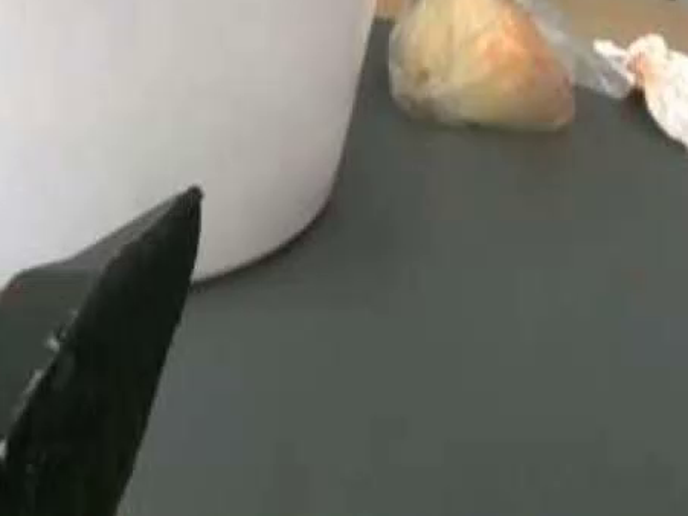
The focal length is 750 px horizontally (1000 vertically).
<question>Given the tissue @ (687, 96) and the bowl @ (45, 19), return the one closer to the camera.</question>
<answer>the bowl</answer>
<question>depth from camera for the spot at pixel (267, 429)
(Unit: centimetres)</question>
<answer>I'd estimate 20.9cm.</answer>
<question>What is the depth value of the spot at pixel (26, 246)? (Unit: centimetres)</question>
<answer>21.8cm or so.</answer>
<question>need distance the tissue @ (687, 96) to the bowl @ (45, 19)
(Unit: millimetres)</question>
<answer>Somewhere around 354mm.</answer>
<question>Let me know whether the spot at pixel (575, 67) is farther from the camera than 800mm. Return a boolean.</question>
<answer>False</answer>
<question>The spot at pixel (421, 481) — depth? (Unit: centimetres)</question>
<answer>The spot at pixel (421, 481) sits about 19.9cm away.</answer>
